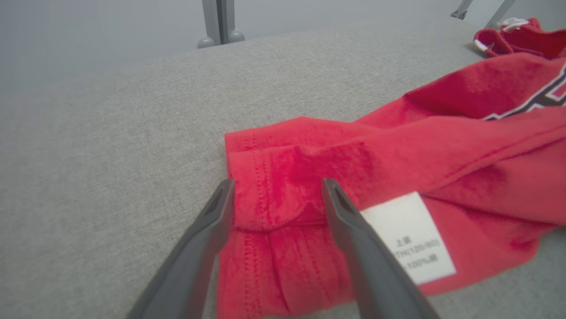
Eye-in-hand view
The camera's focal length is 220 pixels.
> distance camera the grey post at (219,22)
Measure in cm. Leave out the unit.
46.7
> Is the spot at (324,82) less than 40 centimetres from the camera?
Yes
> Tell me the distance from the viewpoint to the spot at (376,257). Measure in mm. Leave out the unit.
65
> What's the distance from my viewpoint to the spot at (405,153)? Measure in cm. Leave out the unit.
10.4
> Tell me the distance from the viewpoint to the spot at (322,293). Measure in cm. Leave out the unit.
9.1
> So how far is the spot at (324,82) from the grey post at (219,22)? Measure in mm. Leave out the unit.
405
